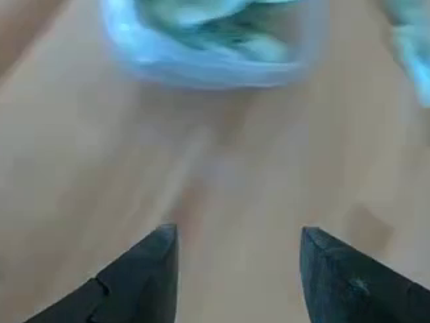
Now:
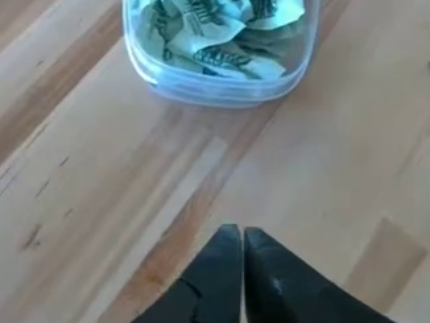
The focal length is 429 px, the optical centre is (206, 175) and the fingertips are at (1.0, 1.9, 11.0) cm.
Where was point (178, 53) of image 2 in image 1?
[159, 22]
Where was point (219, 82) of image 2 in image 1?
[215, 63]
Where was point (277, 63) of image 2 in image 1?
[272, 41]
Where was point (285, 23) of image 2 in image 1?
out of view
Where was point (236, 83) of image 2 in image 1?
[233, 63]
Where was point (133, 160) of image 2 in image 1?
[110, 153]
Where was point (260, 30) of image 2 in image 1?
[255, 2]
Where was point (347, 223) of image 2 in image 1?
[329, 209]
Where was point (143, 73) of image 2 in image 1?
[124, 49]
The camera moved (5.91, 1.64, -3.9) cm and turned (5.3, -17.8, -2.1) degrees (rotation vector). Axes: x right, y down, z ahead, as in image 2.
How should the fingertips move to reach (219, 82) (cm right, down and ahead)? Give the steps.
In image 1: (215, 63)
Lens distortion: small
With the camera's turn undone = (215, 63) rotated by (-5.3, 17.8, 2.1) degrees = (356, 103)
Shift in x = 356 − 219 = 137 px
Pixels from centre = 356 − 206 = 150 px
Depth = (focal length × move right − pixels from centre × move ahead) ÷ shift = (429 × 5.91 − 150 × (-3.9)) ÷ 137 = (2535.39 − (-585)) ÷ 137 = 3120.39 ÷ 137 = 22.8 cm
Right of the camera = (x − centre x) × depth ÷ focal length = (219 − 206) × 22.8 ÷ 429 = 0.7 cm
Down from the camera = (y − centre y) × depth ÷ focal length = (82 − 175) × 22.8 ÷ 429 = -4.9 cm
Offset = (right, down, depth) − fingertips = (0.7, -4.9, 22.8) − (1.0, 1.9, 11.0) = (-0.3, -6.8, 11.8) cm
Would the fingertips close on that exact spot? no
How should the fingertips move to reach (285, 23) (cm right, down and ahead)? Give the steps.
In image 1: out of view, so can't triangulate
Depth ≈ 20.8 cm
Right of the camera = (x − centre x) × depth ÷ focal length = (285 − 206) × 20.8 ÷ 429 = 3.8 cm
Down from the camera = (y − centre y) × depth ÷ focal length = (23 − 175) × 20.8 ÷ 429 = -7.4 cm
Offset = (right, down, depth) − fingertips = (3.8, -7.4, 20.8) − (1.0, 1.9, 11.0) = (2.8, -9.3, 9.8) cm
Would the fingertips close on that exact spot? no
